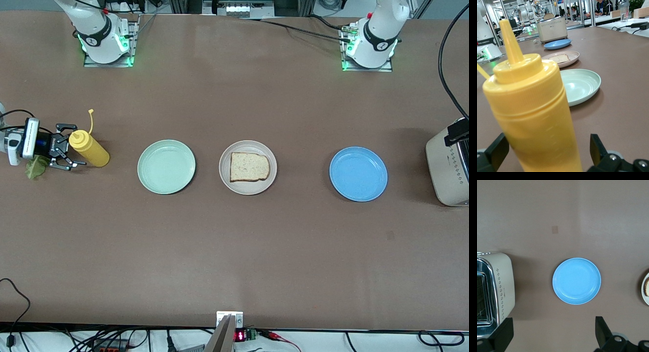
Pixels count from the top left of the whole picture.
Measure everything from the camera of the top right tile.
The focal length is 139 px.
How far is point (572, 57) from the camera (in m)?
0.64
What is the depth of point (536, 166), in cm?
11.8
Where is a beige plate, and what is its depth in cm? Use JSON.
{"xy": [571, 59], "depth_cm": 62.3}
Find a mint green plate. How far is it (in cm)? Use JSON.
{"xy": [582, 84], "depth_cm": 40.4}
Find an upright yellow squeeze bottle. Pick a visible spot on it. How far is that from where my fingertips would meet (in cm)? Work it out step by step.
Where the fingertips would meet: at (550, 137), depth ≈ 16.4 cm
Upright yellow squeeze bottle: at (534, 115), depth ≈ 9.2 cm
Forward = object depth - fingertip depth = 9.2 - 16.4 = -7.2 cm
Right of the fingertips ≈ -0.6 cm
Down from the fingertips ≈ -4.1 cm
Straight-line distance = sqrt(forward^2 + right^2 + down^2) = sqrt((-7.2)^2 + (-0.6)^2 + (-4.1)^2) = 8.3 cm
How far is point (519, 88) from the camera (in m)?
0.08
